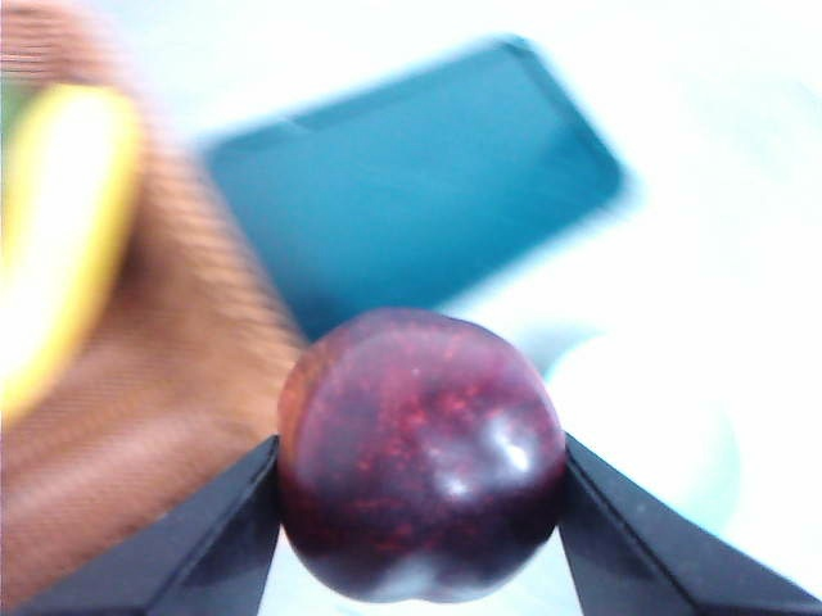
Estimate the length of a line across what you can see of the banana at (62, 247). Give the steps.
Physical size ~ 14.5 cm
Edge pixels: (48, 391), (79, 85)
Size in the image = sqrt((79 - 48)**2 + (391 - 85)**2) = 308 px
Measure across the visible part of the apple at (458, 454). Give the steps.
Physical size ~ 5.1 cm
Edge pixels: (279, 454), (565, 454)
Size in the image = 565 - 279 = 286 px
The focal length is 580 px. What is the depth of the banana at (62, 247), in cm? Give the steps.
Depth = focal length * physical size / size in the image = 580 * 14.5 / 308 = 27.3 cm
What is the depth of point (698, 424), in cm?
36.7
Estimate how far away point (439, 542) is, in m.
0.094
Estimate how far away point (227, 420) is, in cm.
29.1
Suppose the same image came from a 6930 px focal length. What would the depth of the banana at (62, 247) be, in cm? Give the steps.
Depth = focal length * physical size / size in the image = 6930 * 14.5 / 308 = 326.2 cm
